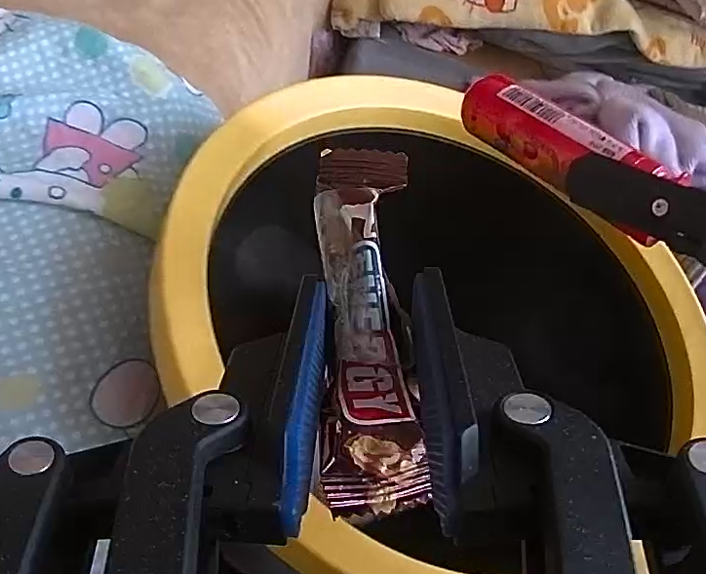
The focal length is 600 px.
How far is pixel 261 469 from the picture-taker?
76mm

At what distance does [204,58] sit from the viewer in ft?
1.206

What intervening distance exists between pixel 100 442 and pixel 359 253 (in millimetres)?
148

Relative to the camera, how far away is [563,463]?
2.76 inches

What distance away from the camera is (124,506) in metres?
0.064

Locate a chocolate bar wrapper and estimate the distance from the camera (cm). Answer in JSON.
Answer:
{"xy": [365, 315], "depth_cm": 12.2}

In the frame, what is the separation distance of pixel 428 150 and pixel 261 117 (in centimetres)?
11.1

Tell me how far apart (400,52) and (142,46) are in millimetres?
501

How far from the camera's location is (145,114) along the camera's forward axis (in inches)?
11.46

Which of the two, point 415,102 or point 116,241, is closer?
point 116,241

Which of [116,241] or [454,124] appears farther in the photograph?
[454,124]

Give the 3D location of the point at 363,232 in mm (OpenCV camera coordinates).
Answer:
(2, -12, 133)

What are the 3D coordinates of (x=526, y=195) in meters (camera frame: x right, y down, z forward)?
(0.102, -0.052, 0.341)

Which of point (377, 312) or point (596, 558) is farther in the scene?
point (377, 312)

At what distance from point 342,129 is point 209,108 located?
0.095m

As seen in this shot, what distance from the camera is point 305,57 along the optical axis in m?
0.637

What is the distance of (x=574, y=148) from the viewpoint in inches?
7.70

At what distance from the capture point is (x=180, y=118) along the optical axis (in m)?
0.303

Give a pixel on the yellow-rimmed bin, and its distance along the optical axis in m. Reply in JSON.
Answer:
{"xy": [194, 237], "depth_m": 0.208}
